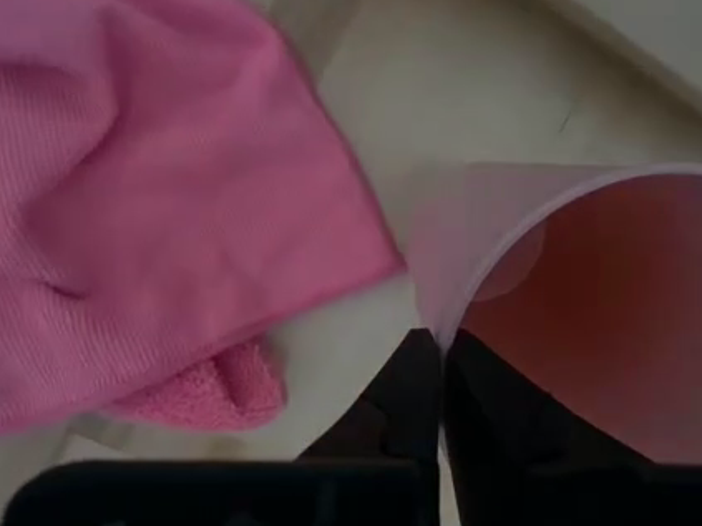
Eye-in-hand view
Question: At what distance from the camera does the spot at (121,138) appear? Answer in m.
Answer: That's 0.197 meters.

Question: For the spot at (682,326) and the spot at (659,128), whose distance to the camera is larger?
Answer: Looks like the spot at (659,128).

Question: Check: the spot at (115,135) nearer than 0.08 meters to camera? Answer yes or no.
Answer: No.

